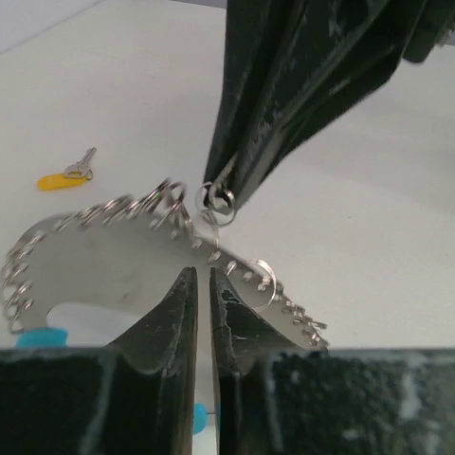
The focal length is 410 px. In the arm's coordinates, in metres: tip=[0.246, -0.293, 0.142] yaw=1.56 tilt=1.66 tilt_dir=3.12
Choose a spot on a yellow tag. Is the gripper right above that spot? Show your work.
Yellow tag: at (53, 182)
Where the gripper would land: (219, 413)
Gap right in the picture ≈ -0.153 m
Gap up in the picture ≈ 0.216 m
Picture right, in the arm's axes = (cos(yaw), sin(yaw)) = (cos(1.56), sin(1.56)) = (0.011, 1.000)
Picture up, in the arm's axes = (-sin(yaw), cos(yaw)) = (-1.000, 0.011)
Move = gap right × picture right + gap up × picture up = -0.153 × (0.011, 1.000) + 0.216 × (-1.000, 0.011) = (-0.218, -0.151) m
Target = tip + move = (0.246, -0.293) + (-0.218, -0.151) = (0.028, -0.444) m
Length of the move = √((-0.218)² + (-0.151)²) = 0.265 m
Lined up (within 0.02 m)? 0.265 ≥ 0.02, so no
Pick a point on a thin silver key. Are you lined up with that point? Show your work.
Thin silver key: at (79, 171)
Where the gripper would land: (219, 413)
Gap right in the picture ≈ -0.130 m
Gap up in the picture ≈ 0.231 m
Picture right, in the arm's axes = (cos(yaw), sin(yaw)) = (cos(1.56), sin(1.56)) = (0.011, 1.000)
Picture up, in the arm's axes = (-sin(yaw), cos(yaw)) = (-1.000, 0.011)
Move = gap right × picture right + gap up × picture up = -0.130 × (0.011, 1.000) + 0.231 × (-1.000, 0.011) = (-0.232, -0.127) m
Target = tip + move = (0.246, -0.293) + (-0.232, -0.127) = (0.014, -0.420) m
Length of the move = √((-0.232)² + (-0.127)²) = 0.264 m
Lined up (within 0.02 m)? 0.264 ≥ 0.02, so no
